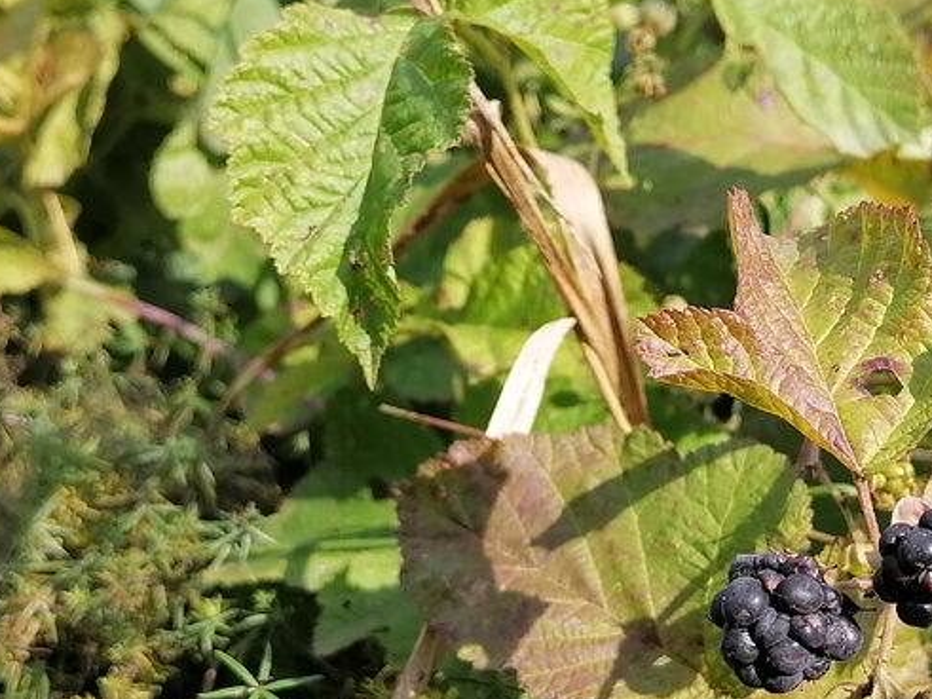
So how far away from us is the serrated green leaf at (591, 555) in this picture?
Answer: 18.3 centimetres
